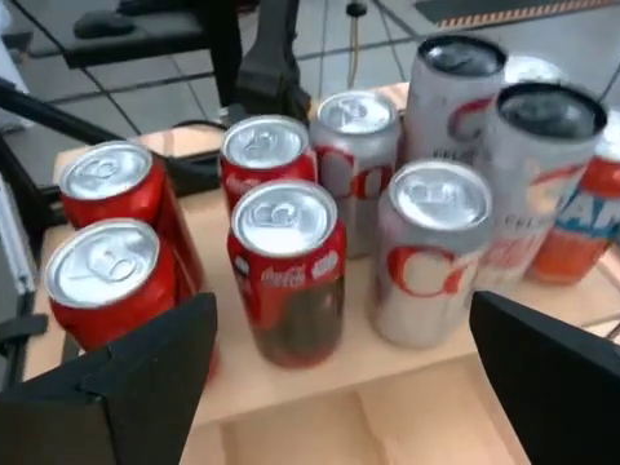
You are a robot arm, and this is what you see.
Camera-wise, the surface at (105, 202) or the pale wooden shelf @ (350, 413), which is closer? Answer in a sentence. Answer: Of the surface at (105, 202) and the pale wooden shelf @ (350, 413), nearest the camera position is the surface at (105, 202).
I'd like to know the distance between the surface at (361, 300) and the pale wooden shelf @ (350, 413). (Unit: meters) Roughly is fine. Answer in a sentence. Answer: The surface at (361, 300) and the pale wooden shelf @ (350, 413) sit about 0.15 metres from each other.
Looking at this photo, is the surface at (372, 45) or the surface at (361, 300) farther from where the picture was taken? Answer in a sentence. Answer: In terms of distance to the camera, between the surface at (372, 45) and the surface at (361, 300) the larger belongs to the surface at (372, 45).
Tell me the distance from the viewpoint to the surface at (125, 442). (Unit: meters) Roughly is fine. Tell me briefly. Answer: The camera depth at the surface at (125, 442) is 0.06 metres.
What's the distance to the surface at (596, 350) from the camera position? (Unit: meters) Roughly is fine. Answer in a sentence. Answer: The distance between the lens and the surface at (596, 350) is 0.07 metres.
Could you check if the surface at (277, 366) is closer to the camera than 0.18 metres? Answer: No
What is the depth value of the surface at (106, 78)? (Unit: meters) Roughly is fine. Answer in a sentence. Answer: From the viewpoint of this photo, the surface at (106, 78) is 2.47 metres away.
